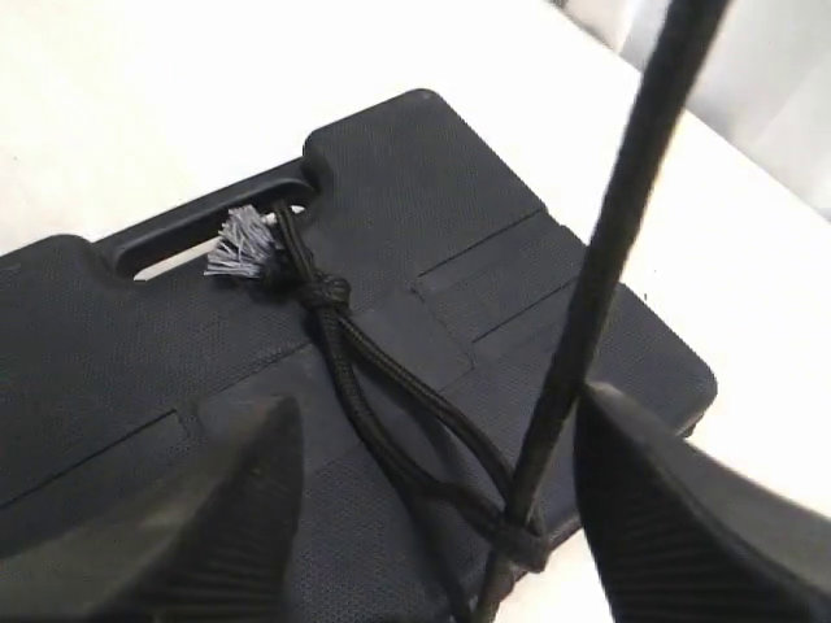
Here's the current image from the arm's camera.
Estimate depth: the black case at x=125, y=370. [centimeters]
Around 23.8cm
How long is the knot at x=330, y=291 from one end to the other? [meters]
Around 0.021m
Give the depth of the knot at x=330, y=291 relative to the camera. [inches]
Around 10.3in
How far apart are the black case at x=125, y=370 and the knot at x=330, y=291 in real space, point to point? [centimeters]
Around 8.1cm
